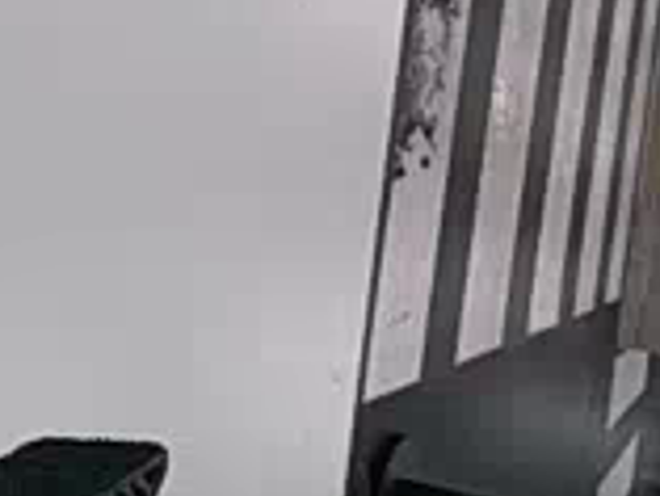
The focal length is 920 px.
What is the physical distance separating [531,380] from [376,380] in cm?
184.3

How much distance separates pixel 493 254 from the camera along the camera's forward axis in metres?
3.428

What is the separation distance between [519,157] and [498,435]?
1201mm

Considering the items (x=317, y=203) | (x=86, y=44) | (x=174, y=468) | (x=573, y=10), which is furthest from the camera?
(x=573, y=10)

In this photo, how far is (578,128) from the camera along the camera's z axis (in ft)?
14.132

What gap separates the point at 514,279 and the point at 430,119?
4.161ft

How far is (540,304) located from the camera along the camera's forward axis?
4.184 meters

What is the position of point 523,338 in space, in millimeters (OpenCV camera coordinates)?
(862, 402, 4010)

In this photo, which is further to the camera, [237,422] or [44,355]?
[237,422]

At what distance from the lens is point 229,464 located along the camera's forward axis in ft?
1.689

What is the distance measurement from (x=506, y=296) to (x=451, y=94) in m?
1.125

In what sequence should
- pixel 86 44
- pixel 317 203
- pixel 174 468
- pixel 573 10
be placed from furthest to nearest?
pixel 573 10, pixel 317 203, pixel 174 468, pixel 86 44

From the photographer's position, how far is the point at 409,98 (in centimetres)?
251.2

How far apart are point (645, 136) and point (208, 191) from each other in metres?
6.179

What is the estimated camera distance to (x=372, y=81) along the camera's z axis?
0.591 m

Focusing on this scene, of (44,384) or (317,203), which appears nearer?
(44,384)

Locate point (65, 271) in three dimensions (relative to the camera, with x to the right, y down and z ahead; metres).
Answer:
(-0.101, 0.008, 0.384)

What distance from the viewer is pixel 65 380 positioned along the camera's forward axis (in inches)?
15.52

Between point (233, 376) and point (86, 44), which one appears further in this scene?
point (233, 376)

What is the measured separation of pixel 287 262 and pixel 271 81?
0.106m

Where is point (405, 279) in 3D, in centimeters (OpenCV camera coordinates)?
(22.9, 9.1, 269.5)

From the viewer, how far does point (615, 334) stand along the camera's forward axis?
20.569 feet

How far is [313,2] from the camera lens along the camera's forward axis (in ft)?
1.689
